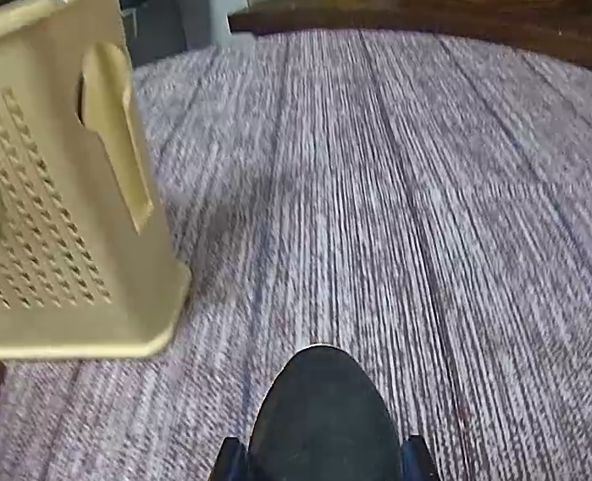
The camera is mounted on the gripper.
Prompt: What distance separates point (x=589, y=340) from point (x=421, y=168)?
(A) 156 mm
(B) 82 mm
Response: (A)

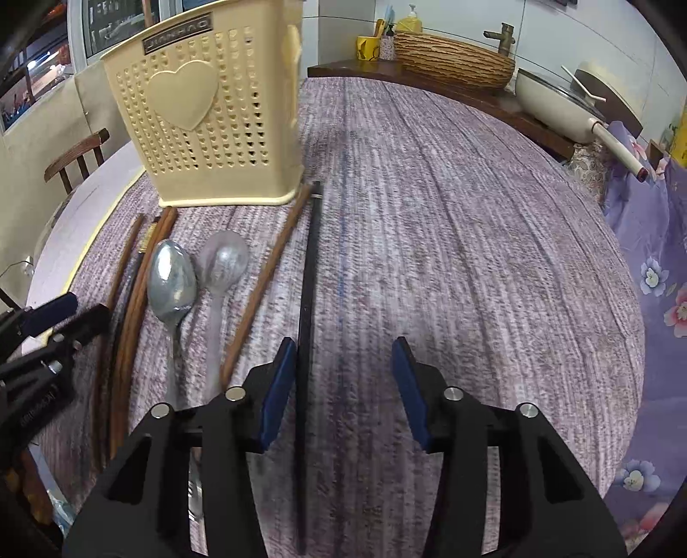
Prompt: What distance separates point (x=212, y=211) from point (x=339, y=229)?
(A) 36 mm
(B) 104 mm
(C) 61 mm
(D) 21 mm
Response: (B)

